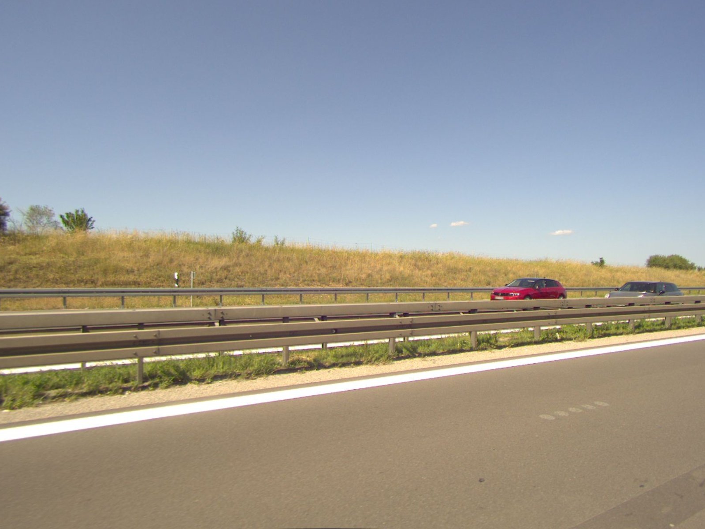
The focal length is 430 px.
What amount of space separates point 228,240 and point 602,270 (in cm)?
3719

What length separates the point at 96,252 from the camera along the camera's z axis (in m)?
20.4

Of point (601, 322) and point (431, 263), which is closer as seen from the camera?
point (601, 322)

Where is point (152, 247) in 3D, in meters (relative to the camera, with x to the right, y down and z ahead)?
(-10.75, -0.86, 22.82)

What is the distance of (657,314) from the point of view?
43.2ft

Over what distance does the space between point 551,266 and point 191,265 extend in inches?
1257

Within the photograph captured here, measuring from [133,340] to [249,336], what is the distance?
1434 mm

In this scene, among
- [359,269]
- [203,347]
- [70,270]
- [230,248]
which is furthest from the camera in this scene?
[359,269]

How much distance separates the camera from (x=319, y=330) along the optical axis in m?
6.40

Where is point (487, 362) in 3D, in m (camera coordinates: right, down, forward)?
(2.14, 1.49, 6.99)

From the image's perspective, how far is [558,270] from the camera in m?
40.1

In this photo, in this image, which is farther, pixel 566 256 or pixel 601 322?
pixel 566 256

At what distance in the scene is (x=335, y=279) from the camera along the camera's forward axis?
26.4 meters

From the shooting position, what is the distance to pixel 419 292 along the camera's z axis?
28.2 metres

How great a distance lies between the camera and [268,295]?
2219cm

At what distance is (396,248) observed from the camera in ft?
122

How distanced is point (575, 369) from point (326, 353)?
148 inches

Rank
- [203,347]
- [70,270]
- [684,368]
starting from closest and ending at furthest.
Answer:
[203,347], [684,368], [70,270]

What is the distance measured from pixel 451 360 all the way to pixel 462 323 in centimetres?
111

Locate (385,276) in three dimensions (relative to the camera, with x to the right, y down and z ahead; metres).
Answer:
(2.12, 0.74, 28.46)

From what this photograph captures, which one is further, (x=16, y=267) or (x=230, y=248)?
(x=230, y=248)

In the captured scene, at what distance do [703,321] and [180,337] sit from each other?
50.5 feet

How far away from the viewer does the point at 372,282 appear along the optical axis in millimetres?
27474
